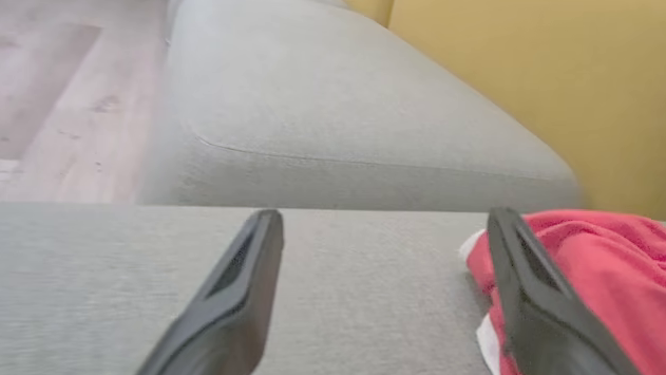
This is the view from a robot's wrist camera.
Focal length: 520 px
Q1. Kindly provide the distance between the yellow backrest at (x=624, y=44) and the spot at pixel (x=72, y=50). A rough figure will do. Spell it out.
A1. sixty-seven inches

Q2. How far off is the yellow backrest at (x=624, y=44) from whoever took this picture? A rough figure will do. Spell it out.
A2. twenty-eight inches

Q3. How far does the spot at pixel (x=658, y=291) lie from the point of view of this shot? A rough figure will do. Spell it out.
A3. seven inches

Q4. Looking at this photo, what's the depth of the spot at pixel (x=209, y=117)? A rough figure will do. Spell it out.
A4. twenty-three inches

